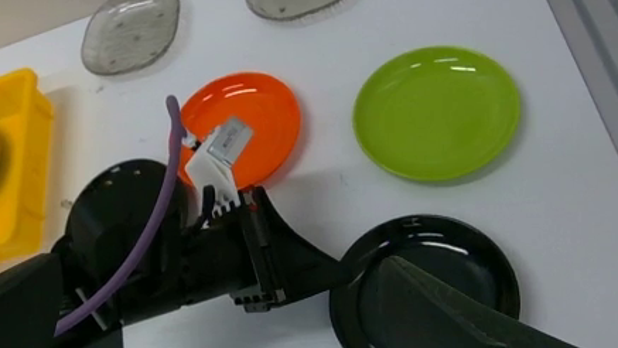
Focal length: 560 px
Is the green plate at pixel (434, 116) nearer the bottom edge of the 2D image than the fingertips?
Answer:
no
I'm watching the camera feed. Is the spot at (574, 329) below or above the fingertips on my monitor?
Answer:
below
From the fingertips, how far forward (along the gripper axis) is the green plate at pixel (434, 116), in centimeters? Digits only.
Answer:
32.4
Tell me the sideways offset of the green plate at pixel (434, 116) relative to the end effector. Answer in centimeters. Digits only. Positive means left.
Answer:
-19.3
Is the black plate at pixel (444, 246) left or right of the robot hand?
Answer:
right
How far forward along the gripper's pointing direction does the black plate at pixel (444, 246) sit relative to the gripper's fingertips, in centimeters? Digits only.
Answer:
19.0
